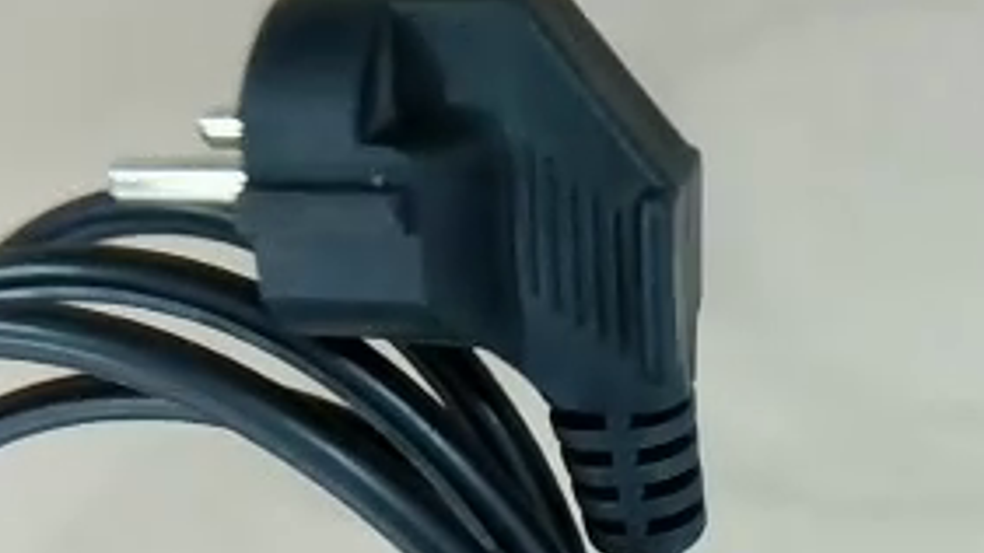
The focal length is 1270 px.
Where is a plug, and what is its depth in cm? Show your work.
Position in the image: (449, 173)
Opposite edges: (261, 29), (694, 367)
Apparent size = √((694 − 261)² + (367 − 29)²) = 549 px
True size ≈ 4.8 cm
Distance from the camera = focal length × true size / apparent size = 1270 × 4.8 / 549 = 11.1 cm
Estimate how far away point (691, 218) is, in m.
0.112
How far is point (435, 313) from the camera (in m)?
0.107
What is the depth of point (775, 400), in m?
0.291
